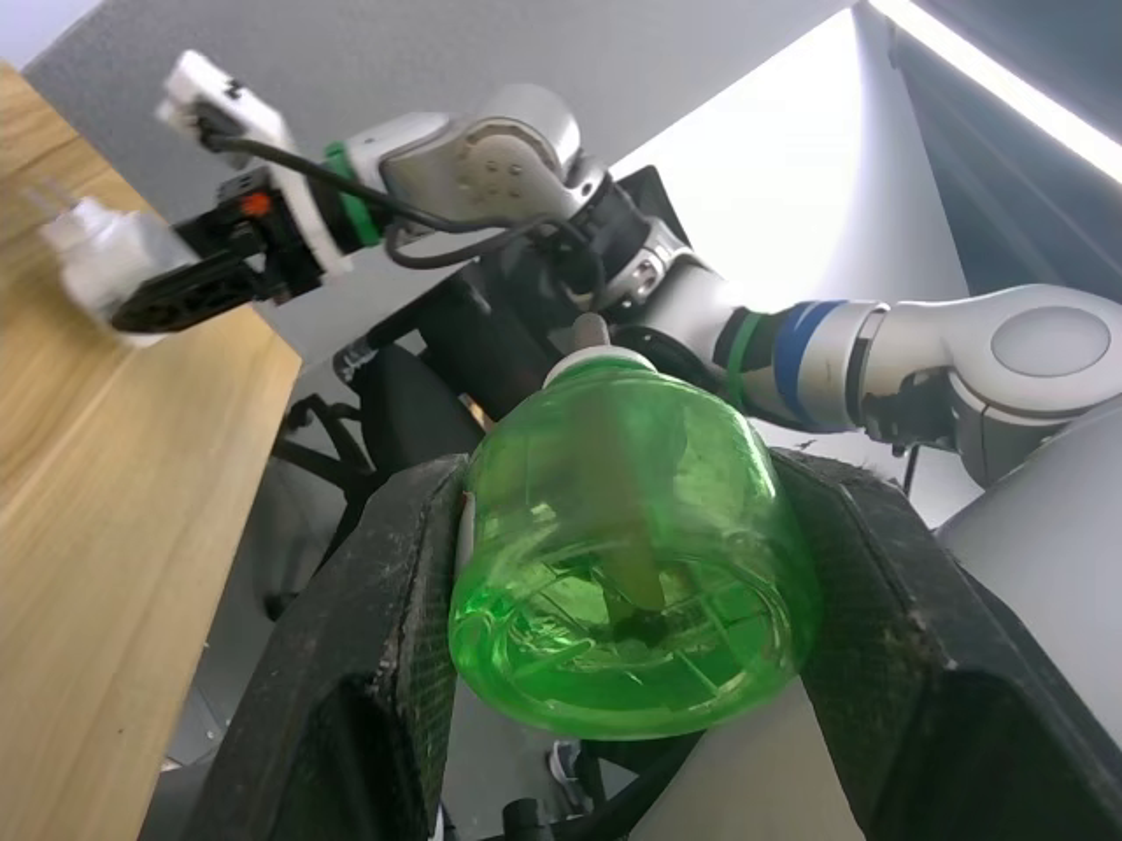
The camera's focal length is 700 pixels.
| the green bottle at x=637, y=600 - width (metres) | 0.04 |
